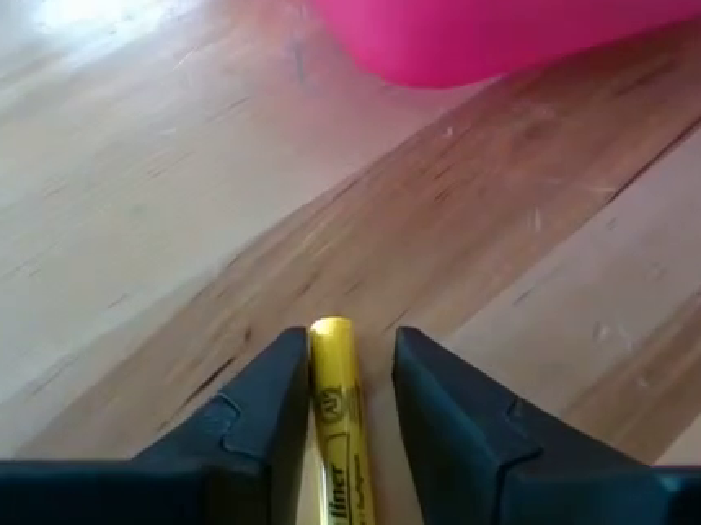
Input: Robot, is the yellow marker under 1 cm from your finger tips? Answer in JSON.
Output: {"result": false}
